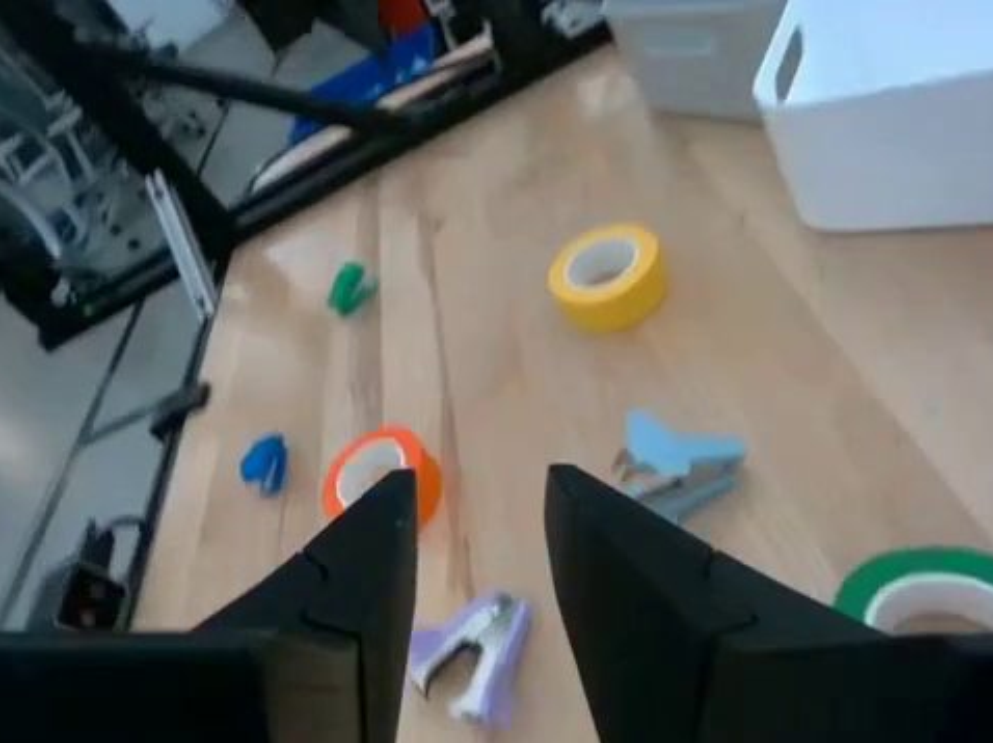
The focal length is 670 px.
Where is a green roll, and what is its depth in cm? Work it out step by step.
Position in the image: (958, 582)
Edge pixels: (954, 612), (955, 548)
Apparent span = sqrt((955 - 954)^2 + (612 - 548)^2) = 64 px
Physical span ≈ 2.0 cm
Distance from the camera = focal length * physical span / apparent span = 670 * 2.0 / 64 = 20.9 cm
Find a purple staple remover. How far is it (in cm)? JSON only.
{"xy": [487, 629], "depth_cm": 28.1}
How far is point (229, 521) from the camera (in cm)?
43.4
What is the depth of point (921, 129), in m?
0.271
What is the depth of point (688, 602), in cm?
6.3
